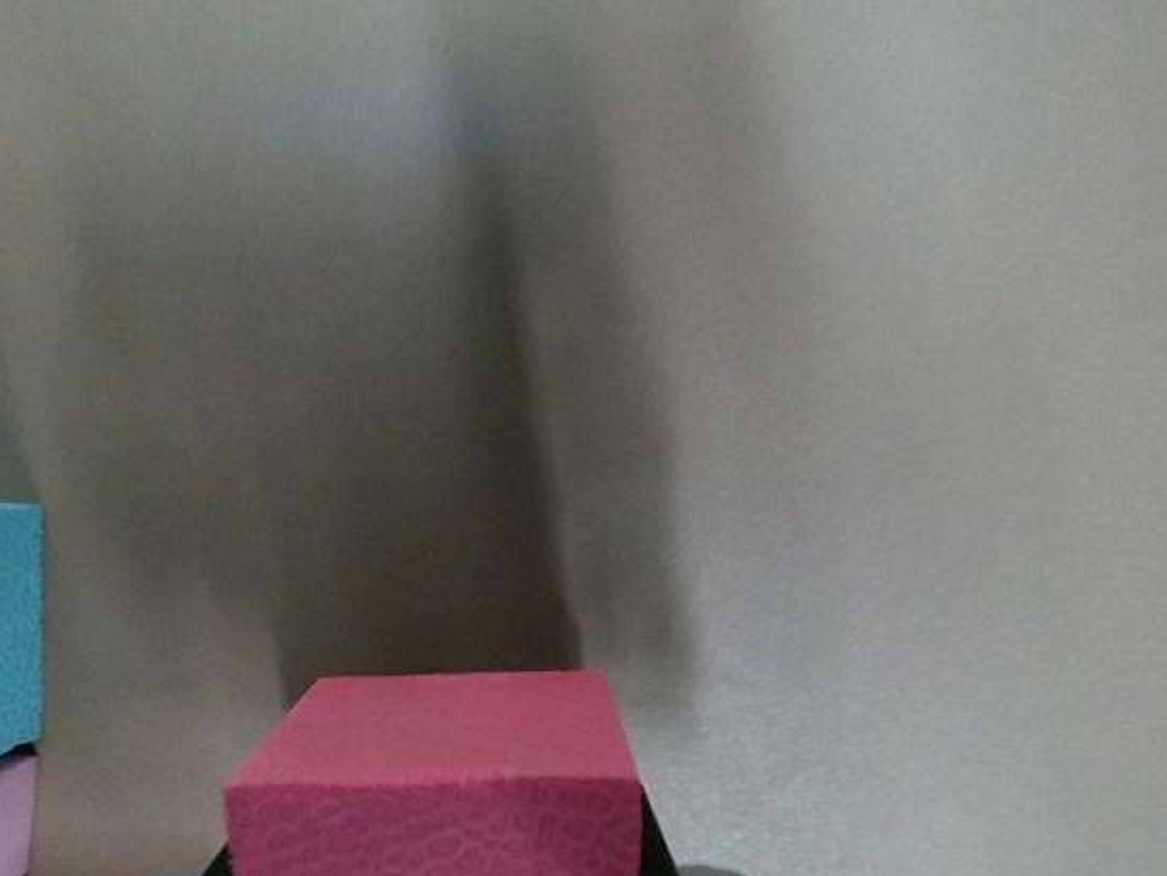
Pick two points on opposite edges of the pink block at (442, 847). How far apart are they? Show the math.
Physical span ≈ 5.7 cm
Edges: (231, 847), (639, 847)
Span in pixels = 639 − 231 = 408 px
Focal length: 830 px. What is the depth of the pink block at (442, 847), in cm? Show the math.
Depth = focal length × physical span ÷ span in pixels = 830 × 5.7 ÷ 408 = 11.6 cm
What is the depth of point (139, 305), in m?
0.208
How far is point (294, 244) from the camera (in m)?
0.205
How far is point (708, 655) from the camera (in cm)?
19.6
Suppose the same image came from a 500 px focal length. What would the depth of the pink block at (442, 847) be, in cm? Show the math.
Depth = focal length × physical span ÷ span in pixels = 500 × 5.7 ÷ 408 = 7.0 cm
